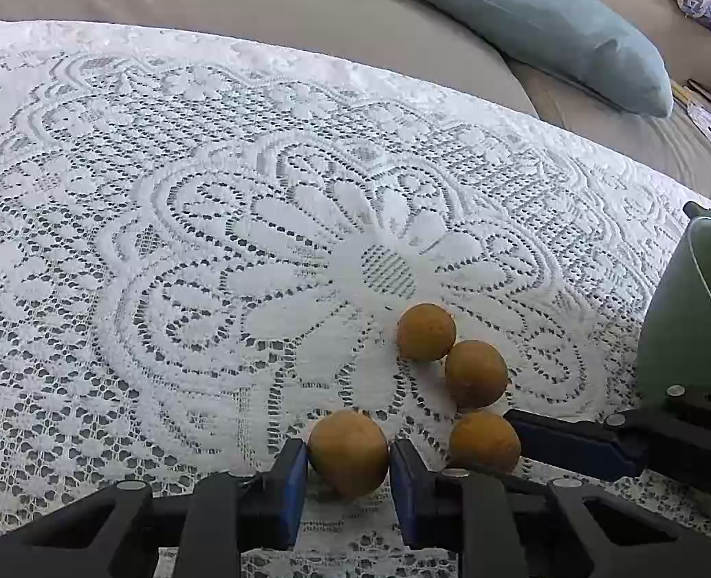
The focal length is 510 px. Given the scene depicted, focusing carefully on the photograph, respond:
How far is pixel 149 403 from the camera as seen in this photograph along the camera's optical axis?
164mm

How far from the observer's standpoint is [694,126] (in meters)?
0.870

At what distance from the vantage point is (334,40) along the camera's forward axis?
0.481 metres

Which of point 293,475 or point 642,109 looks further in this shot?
point 642,109

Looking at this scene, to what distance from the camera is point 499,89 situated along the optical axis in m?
0.562

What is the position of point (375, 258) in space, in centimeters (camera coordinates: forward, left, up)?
(25.0, -1.0, 1.5)

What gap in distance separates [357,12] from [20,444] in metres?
0.582

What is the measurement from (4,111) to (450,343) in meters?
0.296

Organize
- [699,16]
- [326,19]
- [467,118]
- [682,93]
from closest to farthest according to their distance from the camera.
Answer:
[467,118]
[326,19]
[682,93]
[699,16]

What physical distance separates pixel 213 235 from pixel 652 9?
1454 millimetres

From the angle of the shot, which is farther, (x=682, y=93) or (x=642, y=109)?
(x=682, y=93)

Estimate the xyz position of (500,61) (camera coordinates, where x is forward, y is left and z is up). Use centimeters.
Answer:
(64.7, -20.0, 31.9)

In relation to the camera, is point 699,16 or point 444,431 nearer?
point 444,431

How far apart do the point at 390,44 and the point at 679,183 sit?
456mm

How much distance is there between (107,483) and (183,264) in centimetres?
10.3

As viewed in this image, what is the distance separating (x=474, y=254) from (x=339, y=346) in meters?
0.113

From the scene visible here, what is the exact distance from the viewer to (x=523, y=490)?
0.320 ft

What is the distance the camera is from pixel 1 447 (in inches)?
5.25

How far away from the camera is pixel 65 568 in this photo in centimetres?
5.6

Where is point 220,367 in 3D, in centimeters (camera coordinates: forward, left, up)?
(18.3, 5.0, -2.8)

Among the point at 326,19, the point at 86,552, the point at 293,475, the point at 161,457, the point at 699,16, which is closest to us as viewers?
the point at 86,552

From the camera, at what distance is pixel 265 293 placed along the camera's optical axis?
0.708ft

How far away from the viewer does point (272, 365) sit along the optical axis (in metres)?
0.191
